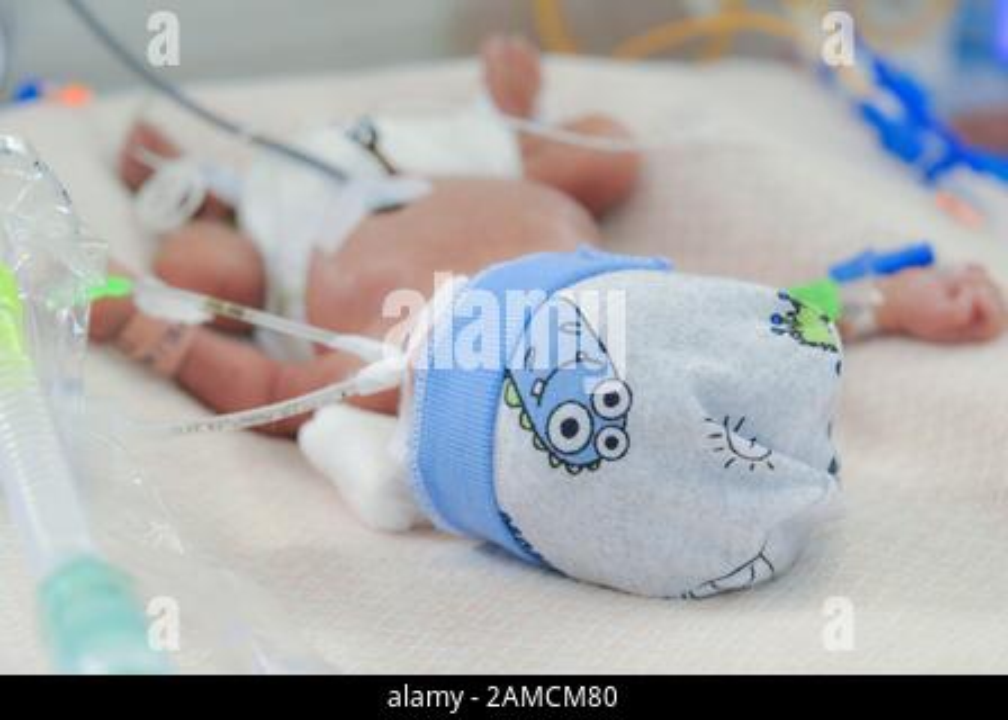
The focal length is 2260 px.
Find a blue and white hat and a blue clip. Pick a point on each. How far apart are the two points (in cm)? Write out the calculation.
Blue and white hat: pixel (626, 424), depth: about 60.0 cm
Blue clip: pixel (883, 262), depth: about 74.7 cm
Offset across the image: about 10.5 cm
Depth offset = 74.7 - 60.0 = 14.7 cm
Straight-line distance = sqrt(offset across the image^2 + depth offset^2) = sqrt(10.5^2 + 14.7^2) = 18.1 cm
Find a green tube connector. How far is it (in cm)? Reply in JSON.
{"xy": [97, 622], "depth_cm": 51.0}
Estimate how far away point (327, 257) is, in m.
0.758
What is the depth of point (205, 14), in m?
0.972
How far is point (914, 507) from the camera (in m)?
0.666
